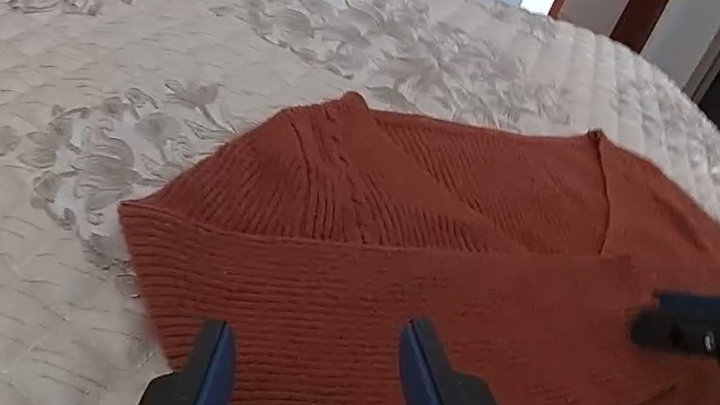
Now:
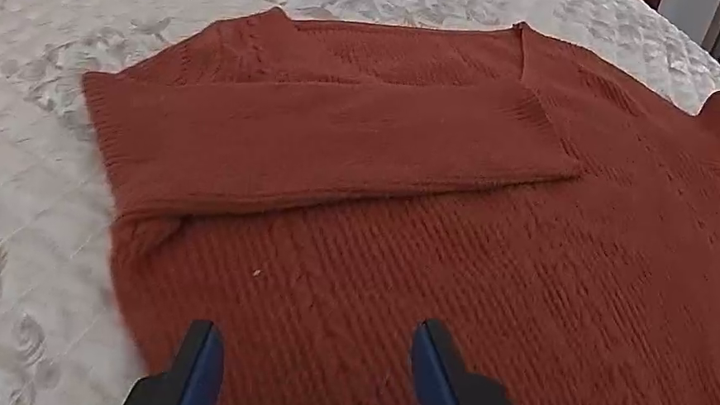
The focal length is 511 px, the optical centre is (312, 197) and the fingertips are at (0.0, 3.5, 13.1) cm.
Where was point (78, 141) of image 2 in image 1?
[119, 296]
